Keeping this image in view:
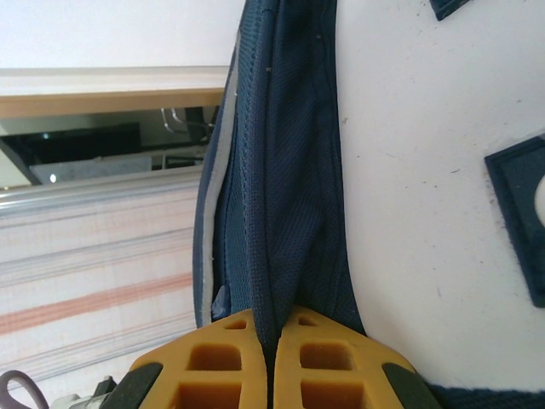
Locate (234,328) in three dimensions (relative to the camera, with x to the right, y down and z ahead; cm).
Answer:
(-0.8, 3.0, 7.9)

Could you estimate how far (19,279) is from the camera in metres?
0.649

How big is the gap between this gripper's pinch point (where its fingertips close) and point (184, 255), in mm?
705

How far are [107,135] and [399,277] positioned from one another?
321.3 cm

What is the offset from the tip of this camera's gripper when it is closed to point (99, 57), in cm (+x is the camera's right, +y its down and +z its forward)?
(-22.8, -22.7, 34.8)

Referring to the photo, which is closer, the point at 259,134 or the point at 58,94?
the point at 259,134

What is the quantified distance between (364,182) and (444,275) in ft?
0.086

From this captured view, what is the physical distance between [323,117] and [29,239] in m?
0.776

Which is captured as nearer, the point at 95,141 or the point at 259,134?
the point at 259,134

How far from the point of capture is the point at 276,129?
79mm

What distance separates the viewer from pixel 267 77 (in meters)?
0.079

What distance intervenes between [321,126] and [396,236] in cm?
3.4

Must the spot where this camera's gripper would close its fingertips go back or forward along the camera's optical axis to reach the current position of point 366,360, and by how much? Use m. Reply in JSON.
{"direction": "back", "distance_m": 0.030}

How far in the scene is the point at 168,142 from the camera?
328.6 cm

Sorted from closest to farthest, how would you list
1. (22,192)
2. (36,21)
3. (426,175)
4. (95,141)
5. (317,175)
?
(426,175) → (317,175) → (36,21) → (22,192) → (95,141)

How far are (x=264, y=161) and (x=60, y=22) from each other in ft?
1.409

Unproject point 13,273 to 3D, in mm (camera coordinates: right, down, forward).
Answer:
(-502, 138, 648)

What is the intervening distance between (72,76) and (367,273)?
0.520 metres

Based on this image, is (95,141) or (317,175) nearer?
(317,175)

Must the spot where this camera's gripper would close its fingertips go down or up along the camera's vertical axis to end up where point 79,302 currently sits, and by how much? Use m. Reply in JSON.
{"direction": "down", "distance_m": 0.167}

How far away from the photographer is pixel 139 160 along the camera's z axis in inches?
115.71

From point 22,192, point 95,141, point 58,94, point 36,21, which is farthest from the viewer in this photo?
point 95,141

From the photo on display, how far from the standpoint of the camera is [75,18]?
37.7 centimetres

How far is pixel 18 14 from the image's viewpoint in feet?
1.166

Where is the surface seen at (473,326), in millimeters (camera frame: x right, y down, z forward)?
(33, 20, 54)

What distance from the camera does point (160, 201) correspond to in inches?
30.73

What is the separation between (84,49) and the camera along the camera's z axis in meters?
0.423
